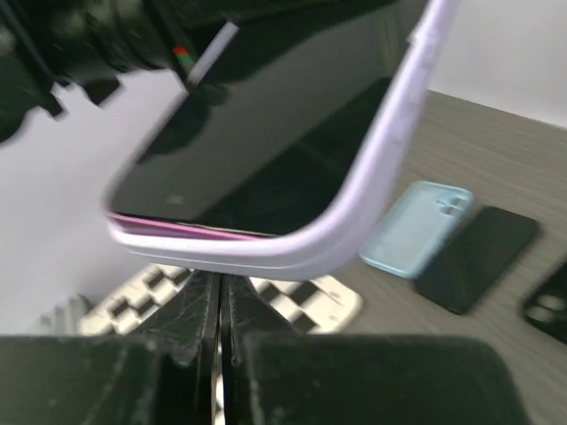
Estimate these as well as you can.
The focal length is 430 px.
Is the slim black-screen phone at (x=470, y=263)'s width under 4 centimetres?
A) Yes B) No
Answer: B)
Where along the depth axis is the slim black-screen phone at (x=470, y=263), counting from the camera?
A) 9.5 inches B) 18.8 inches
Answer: B)
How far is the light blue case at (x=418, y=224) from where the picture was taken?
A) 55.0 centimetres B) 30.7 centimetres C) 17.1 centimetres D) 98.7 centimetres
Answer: A)
